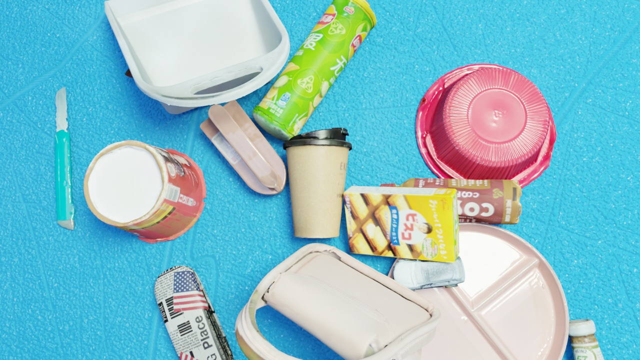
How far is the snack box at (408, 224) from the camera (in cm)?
58.0
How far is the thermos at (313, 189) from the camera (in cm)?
61.2
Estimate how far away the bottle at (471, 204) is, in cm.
60.1
